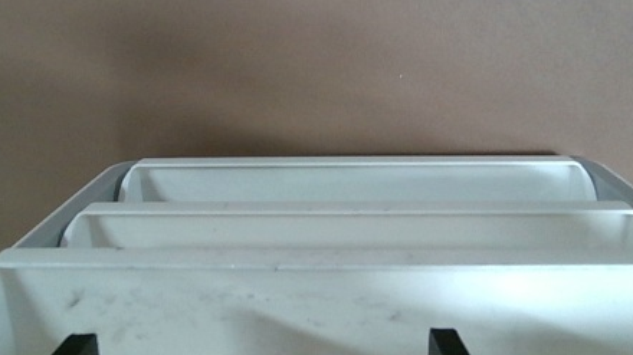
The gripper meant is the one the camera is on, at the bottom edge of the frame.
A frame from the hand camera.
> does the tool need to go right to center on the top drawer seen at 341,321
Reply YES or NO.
YES
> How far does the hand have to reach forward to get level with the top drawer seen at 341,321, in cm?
roughly 2.2cm
